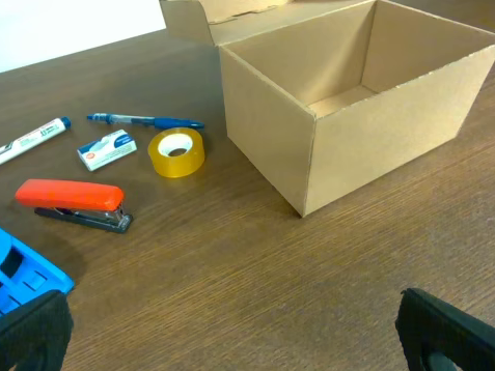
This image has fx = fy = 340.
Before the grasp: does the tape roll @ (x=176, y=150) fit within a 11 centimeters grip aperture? yep
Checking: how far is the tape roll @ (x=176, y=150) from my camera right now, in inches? 13.0
